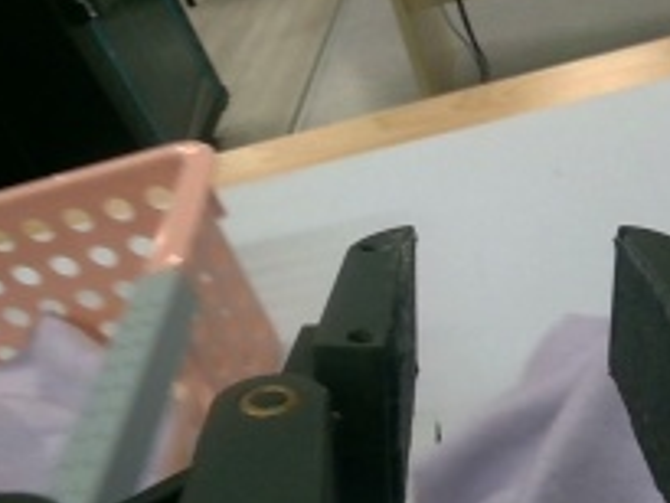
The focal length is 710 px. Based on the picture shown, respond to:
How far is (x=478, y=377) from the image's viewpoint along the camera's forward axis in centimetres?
22.4

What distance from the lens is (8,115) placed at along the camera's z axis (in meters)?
1.387

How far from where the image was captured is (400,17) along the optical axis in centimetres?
145.2

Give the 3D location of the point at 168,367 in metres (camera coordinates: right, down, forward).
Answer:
(-0.035, 0.025, 0.164)

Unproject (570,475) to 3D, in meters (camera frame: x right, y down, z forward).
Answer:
(0.053, 0.051, 0.155)

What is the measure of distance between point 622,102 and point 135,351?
0.245m

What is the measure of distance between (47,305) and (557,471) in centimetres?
19.4

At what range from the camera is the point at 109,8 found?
5.258 ft

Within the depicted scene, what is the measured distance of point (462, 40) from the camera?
5.256ft

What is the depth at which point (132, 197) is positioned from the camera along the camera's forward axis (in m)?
0.243

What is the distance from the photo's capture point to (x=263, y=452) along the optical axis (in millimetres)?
63

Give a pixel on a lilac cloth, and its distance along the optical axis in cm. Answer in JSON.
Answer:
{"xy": [553, 485], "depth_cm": 15.5}

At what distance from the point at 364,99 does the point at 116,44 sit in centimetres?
64.9

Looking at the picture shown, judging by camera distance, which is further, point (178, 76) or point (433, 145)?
point (178, 76)

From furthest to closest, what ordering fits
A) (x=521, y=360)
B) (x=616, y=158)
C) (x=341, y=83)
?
(x=341, y=83) > (x=616, y=158) > (x=521, y=360)

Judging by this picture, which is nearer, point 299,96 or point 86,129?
point 86,129

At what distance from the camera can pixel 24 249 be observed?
0.853ft

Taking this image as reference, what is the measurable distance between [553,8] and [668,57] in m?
1.779
